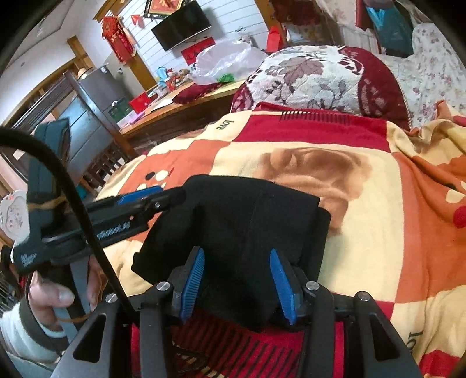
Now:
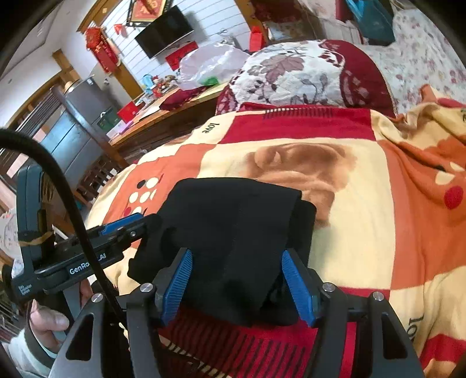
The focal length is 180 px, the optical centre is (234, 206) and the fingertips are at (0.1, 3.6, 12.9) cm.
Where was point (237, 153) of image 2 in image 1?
[252, 153]
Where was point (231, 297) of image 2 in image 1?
[242, 300]
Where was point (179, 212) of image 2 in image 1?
[192, 208]
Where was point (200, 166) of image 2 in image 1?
[213, 162]
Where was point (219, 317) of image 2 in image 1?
[228, 319]
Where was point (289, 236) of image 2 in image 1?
[304, 243]
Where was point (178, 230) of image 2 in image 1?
[189, 227]
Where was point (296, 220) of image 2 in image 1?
[311, 227]
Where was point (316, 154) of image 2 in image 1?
[332, 161]
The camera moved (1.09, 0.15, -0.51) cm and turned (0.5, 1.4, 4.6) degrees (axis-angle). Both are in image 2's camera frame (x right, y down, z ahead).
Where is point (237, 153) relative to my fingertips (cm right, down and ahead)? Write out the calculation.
In image 1: (252, 153)
Lens distortion: small
With the camera's turn undone = (252, 153) rotated by (-0.5, -1.4, -4.6) degrees = (243, 154)
Shift in x = 243 - 237 = 6 px, too small to triangulate
Estimated depth ~ 29.6 cm
Right of the camera ~ 0.5 cm
Down from the camera ~ -8.9 cm
Offset = (right, down, depth) - fingertips = (0.5, -8.9, 29.6) - (0.1, 3.6, 12.9) = (0.4, -12.5, 16.7) cm
Between the fingers? no
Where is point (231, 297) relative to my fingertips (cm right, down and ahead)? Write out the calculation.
In image 1: (242, 300)
Lens distortion: too large to triangulate
Estimated depth ~ 13.3 cm
Right of the camera ~ -0.2 cm
Down from the camera ~ 7.4 cm
Offset = (right, down, depth) - fingertips = (-0.2, 7.4, 13.3) - (0.1, 3.6, 12.9) = (-0.3, 3.8, 0.4) cm
Between the fingers? no
